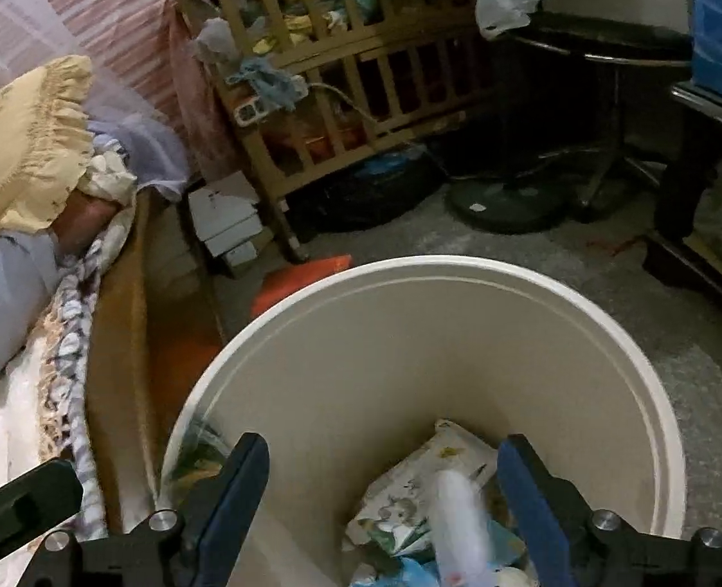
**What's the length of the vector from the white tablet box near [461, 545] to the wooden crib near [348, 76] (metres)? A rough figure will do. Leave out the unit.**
0.96

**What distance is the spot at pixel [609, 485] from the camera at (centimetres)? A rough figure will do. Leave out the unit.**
17

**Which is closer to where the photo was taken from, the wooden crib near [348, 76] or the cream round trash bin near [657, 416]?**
cream round trash bin

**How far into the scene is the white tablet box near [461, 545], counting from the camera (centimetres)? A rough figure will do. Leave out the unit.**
24

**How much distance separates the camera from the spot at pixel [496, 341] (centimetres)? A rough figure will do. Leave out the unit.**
26

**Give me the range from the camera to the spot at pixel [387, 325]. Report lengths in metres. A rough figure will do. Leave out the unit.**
0.28

